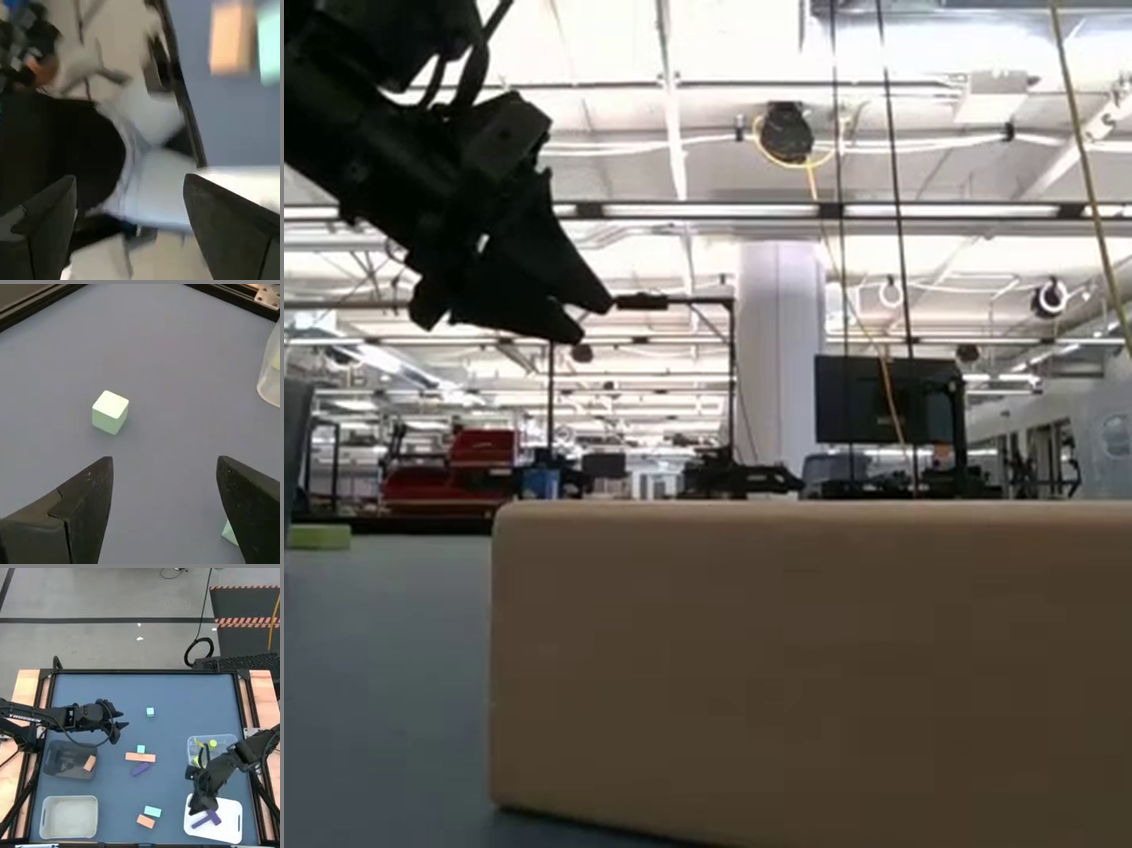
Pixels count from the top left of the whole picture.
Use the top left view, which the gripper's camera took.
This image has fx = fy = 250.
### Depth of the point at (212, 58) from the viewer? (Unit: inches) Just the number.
10.8

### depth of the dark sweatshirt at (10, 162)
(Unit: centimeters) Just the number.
42.3

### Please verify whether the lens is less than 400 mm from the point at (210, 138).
yes

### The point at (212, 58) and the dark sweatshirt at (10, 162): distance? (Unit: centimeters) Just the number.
36.4

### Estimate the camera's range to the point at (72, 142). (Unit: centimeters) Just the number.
49.2

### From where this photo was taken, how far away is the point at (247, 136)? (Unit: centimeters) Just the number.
27.7

